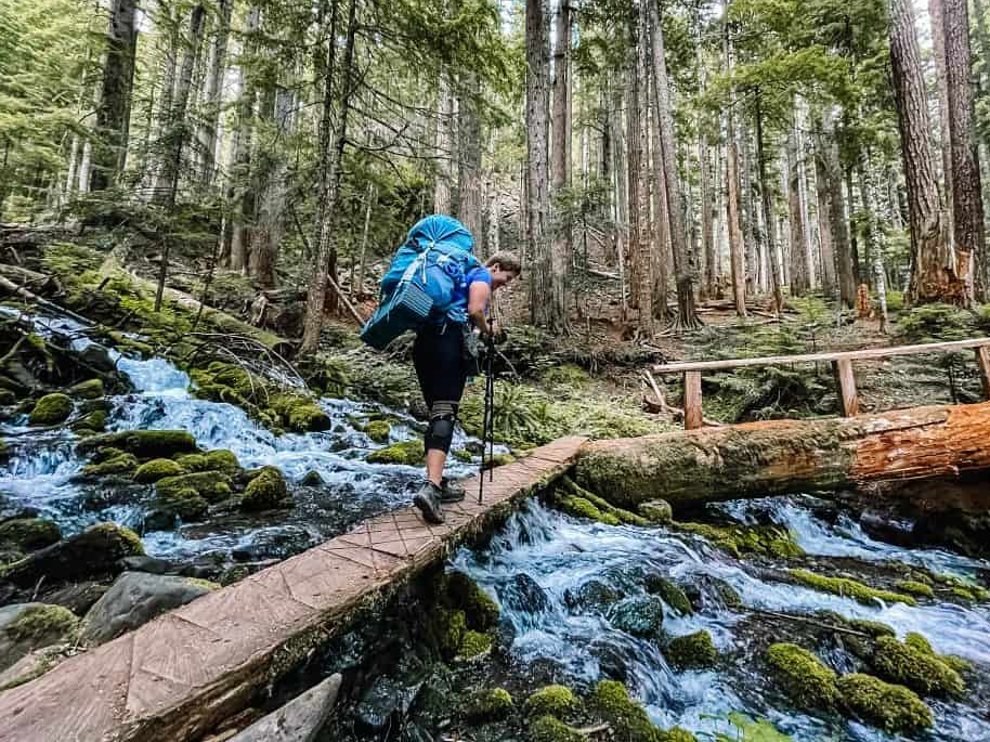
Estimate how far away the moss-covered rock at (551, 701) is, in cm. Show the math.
Edges: (527, 698), (577, 703)
True span ≈ 27.0 cm
Span in pixels = √((577 - 527)² + (703 - 698)²) = 50 px
Focal length ≈ 500 px
Distance = focal length × true span / span in pixels = 500 × 27.0 / 50 = 270.0 cm
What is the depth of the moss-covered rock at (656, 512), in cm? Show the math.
Edges: (636, 510), (672, 510)
True span ≈ 38.6 cm
Span in pixels = 672 - 636 = 36 px
Distance = focal length × true span / span in pixels = 500 × 38.6 / 36 = 536.1 cm
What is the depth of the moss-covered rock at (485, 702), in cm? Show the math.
Edges: (462, 710), (513, 700)
True span ≈ 27.3 cm
Span in pixels = √((513 - 462)² + (710 - 700)²) = 52 px
Distance = focal length × true span / span in pixels = 500 × 27.3 / 52 = 262.5 cm
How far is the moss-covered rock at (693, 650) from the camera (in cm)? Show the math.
Edges: (662, 650), (716, 650)
True span ≈ 35.6 cm
Span in pixels = 716 - 662 = 54 px
Distance = focal length × true span / span in pixels = 500 × 35.6 / 54 = 329.6 cm
